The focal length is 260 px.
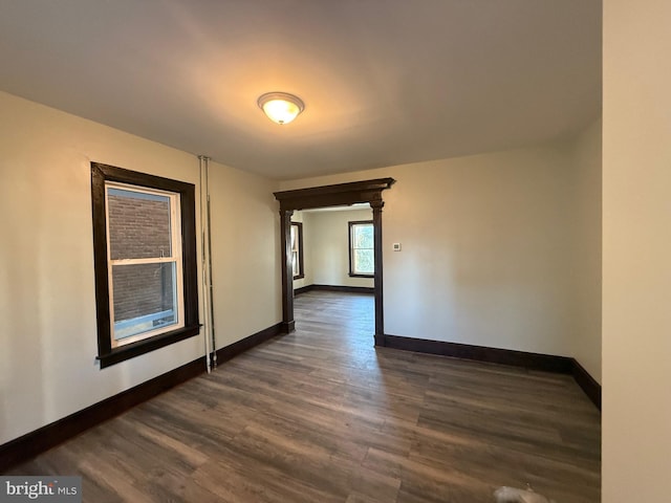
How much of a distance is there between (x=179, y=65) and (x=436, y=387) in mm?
3272

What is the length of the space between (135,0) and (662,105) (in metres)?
1.74

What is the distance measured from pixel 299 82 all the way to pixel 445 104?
108cm

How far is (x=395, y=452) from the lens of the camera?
1827 mm

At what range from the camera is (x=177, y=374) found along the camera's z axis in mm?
2795

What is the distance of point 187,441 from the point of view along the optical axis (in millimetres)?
1960

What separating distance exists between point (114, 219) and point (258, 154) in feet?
4.97

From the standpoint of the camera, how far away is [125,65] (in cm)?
147

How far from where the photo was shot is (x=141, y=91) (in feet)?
5.67

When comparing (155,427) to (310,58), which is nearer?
(310,58)

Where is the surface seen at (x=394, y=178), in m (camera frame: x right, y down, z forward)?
(0.81, -0.99, 3.58)

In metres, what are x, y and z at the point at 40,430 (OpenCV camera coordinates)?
(-2.08, 1.26, 1.86)

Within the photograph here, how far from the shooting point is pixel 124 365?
236cm

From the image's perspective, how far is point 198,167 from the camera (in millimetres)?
3016

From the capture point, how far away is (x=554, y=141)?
2.79 meters

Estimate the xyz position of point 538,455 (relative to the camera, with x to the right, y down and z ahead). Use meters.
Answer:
(1.37, 1.37, 1.77)

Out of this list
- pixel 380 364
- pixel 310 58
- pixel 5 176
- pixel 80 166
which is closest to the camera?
pixel 310 58

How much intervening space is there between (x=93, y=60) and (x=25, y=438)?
8.11 feet

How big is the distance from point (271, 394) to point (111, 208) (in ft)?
7.48

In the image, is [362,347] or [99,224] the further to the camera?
[362,347]

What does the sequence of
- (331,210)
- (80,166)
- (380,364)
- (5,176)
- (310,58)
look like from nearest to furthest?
(310,58)
(5,176)
(80,166)
(380,364)
(331,210)

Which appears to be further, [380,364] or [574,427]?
[380,364]

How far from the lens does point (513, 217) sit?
9.93 feet
